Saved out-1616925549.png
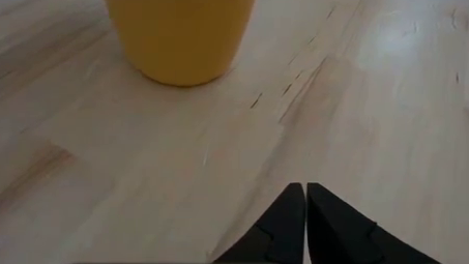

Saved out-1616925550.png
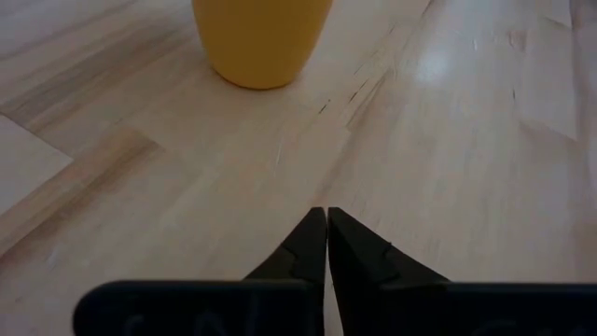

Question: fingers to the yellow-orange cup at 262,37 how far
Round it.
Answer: 9 cm

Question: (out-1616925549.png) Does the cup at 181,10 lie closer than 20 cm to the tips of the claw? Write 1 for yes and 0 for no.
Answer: 1

